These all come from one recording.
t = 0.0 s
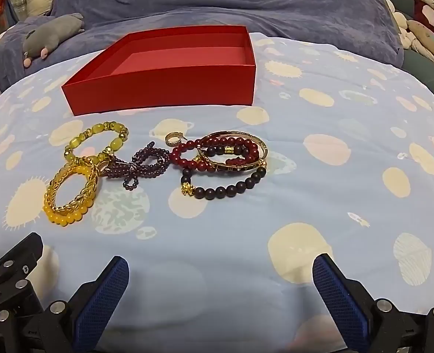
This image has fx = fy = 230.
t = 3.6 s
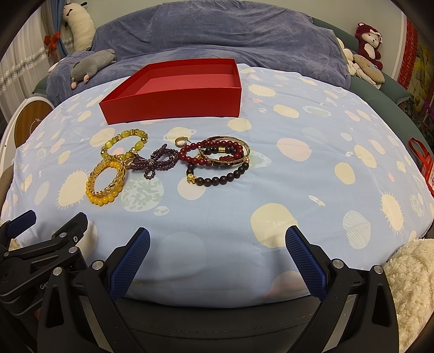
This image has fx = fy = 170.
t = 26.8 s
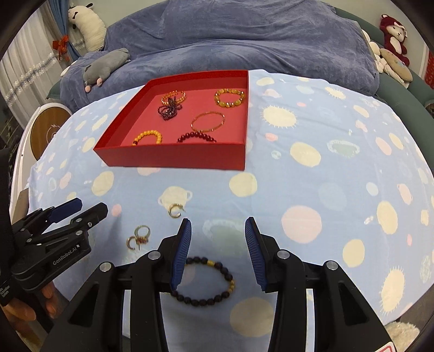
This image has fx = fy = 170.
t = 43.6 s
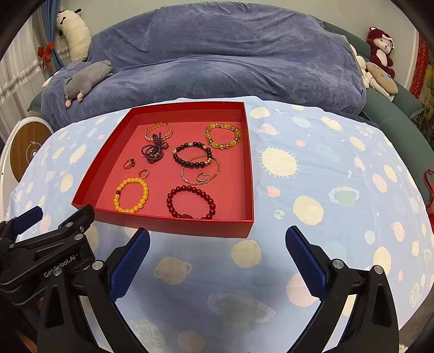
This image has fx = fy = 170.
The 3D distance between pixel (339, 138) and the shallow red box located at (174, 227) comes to 0.377 m.
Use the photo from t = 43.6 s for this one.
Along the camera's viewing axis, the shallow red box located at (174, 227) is 0.175 m out.
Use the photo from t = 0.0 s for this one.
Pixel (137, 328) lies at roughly 0.107 m from the camera.
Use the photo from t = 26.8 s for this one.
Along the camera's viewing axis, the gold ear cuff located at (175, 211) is 0.196 m out.
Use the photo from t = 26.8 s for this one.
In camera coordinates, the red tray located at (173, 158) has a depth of 0.212 m.
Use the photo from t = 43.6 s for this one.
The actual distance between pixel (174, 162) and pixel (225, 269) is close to 0.182 m.
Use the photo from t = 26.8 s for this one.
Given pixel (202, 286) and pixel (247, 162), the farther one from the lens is pixel (247, 162).
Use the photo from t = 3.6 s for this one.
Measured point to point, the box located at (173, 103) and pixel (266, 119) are 0.145 m apart.
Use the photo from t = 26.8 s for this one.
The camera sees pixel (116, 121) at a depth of 0.261 m.
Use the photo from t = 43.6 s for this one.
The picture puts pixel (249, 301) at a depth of 0.145 m.
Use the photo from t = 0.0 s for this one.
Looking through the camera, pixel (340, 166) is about 0.187 m away.
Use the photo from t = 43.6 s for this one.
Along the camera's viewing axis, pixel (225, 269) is 0.169 m out.
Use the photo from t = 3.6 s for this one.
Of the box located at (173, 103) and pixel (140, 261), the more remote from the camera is the box located at (173, 103).
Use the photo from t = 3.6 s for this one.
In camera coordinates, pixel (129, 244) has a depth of 0.087 m.
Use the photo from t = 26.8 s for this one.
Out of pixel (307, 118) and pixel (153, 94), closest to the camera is pixel (307, 118).
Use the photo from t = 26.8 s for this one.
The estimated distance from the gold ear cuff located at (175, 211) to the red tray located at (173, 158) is 0.067 m.
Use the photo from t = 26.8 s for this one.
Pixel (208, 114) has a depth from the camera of 0.293 m.
